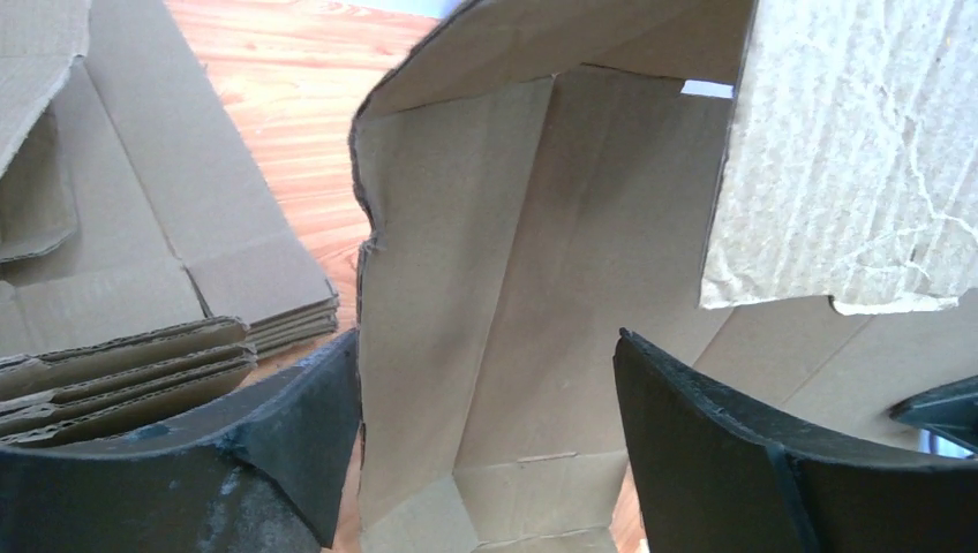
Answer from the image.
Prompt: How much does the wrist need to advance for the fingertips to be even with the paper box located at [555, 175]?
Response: 3.0 centimeters

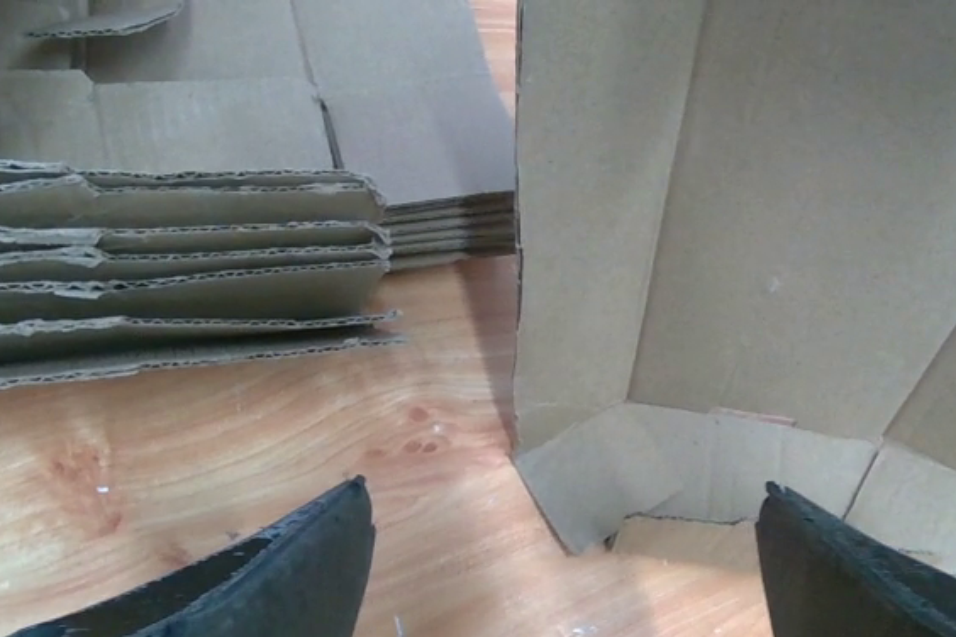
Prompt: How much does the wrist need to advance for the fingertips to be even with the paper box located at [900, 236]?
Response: 6.7 centimeters

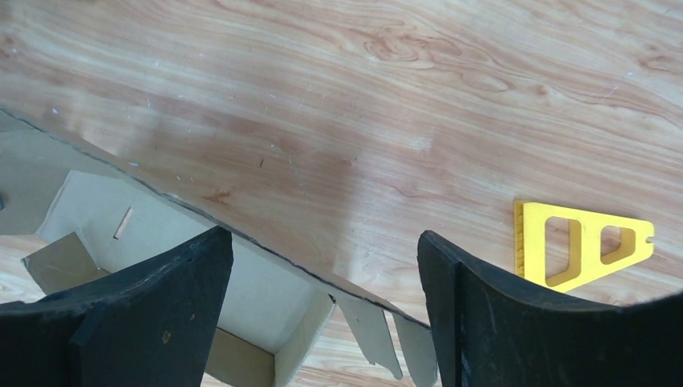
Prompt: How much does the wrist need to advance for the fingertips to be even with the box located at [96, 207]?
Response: 9.0 centimeters

